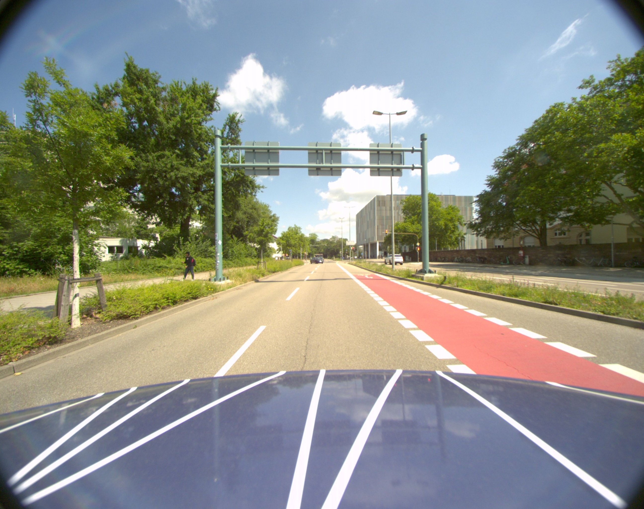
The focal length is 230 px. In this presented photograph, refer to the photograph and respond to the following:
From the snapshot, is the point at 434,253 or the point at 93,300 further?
the point at 434,253

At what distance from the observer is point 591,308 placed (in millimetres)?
5479

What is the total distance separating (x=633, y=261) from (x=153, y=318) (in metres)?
33.8

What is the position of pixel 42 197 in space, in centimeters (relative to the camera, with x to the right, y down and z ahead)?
(-571, -120, 460)

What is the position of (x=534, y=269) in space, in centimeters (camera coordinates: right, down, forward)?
(2059, 121, 2202)

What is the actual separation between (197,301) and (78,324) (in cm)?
327

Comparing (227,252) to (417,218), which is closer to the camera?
(227,252)

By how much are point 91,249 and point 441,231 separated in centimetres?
5628

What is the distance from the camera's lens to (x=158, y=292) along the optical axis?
287 inches

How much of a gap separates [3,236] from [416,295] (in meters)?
19.5

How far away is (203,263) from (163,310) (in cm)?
1484

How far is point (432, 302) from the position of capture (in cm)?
730

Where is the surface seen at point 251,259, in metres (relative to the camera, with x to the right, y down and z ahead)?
(-10.46, 0.36, 32.85)

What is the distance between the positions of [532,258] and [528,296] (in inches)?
1105

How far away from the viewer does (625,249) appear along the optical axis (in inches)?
787

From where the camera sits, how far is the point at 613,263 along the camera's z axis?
20.7 metres

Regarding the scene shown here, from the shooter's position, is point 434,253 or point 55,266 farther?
point 434,253

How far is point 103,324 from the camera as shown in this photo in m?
5.12

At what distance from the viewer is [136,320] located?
5504mm

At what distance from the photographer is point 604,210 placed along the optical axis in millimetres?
23594

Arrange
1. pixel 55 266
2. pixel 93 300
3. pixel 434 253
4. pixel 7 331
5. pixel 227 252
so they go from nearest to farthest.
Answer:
pixel 7 331
pixel 93 300
pixel 55 266
pixel 227 252
pixel 434 253

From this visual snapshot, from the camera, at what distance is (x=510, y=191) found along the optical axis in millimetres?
25100

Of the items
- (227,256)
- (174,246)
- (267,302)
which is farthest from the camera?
(227,256)
